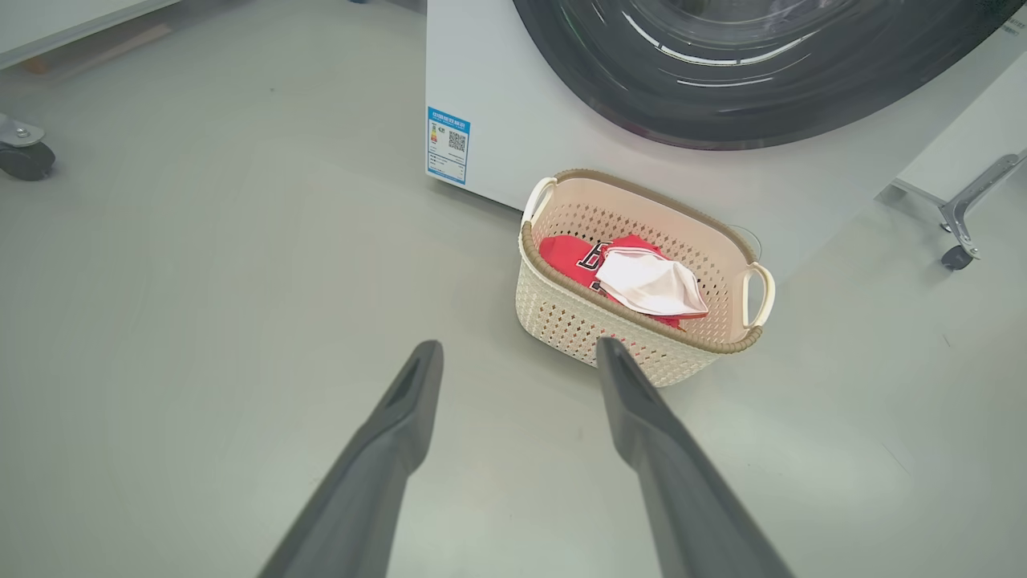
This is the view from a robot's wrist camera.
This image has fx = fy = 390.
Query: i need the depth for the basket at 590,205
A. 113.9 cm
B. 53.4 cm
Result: B
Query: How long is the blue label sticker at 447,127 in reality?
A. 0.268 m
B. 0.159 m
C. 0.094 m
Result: C
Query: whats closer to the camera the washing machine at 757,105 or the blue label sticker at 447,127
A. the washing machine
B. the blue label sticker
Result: A
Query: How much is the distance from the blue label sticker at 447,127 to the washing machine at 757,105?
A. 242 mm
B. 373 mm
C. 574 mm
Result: B
